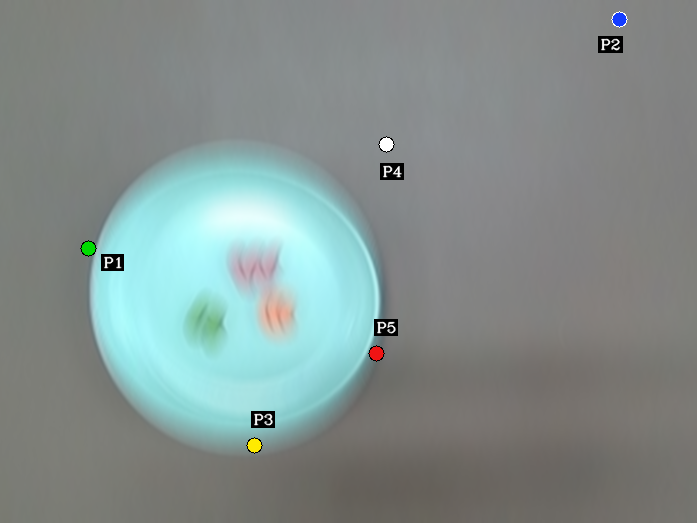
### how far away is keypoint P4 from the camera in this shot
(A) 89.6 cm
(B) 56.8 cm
(B)

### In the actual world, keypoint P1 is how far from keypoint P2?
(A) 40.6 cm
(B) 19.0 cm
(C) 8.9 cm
(A)

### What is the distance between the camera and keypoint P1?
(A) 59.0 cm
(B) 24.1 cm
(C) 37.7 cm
(A)

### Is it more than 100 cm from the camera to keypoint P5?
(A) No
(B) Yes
(A)

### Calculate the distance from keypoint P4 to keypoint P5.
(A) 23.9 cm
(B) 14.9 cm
(B)

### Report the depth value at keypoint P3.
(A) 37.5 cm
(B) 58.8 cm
(B)

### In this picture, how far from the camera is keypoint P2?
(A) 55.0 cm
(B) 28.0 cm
(A)

